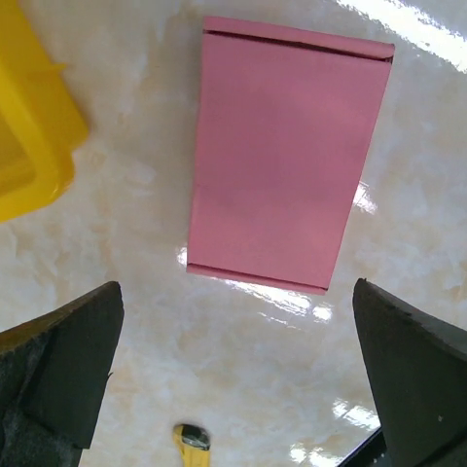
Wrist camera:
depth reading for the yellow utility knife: 13 inches.
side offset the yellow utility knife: 2 inches left.
